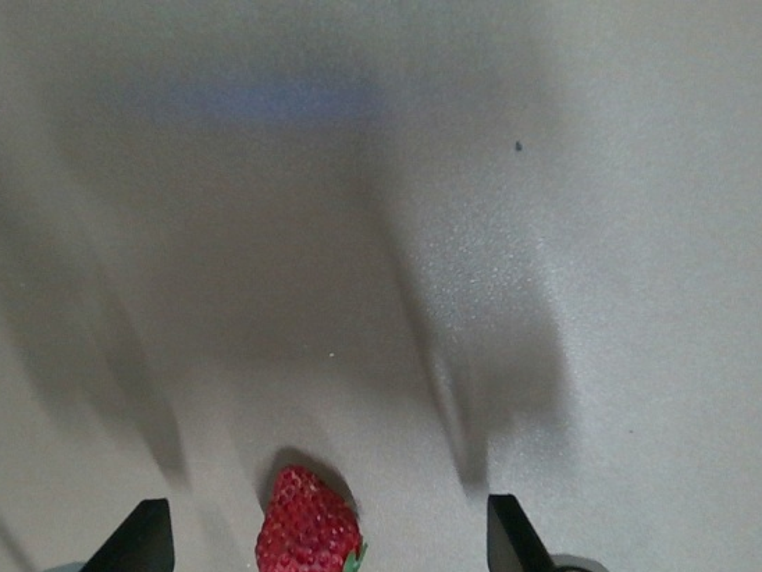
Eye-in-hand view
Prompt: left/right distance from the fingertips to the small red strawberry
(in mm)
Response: Around 5 millimeters to the left.

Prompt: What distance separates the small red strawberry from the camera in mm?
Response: Somewhere near 146 millimeters.

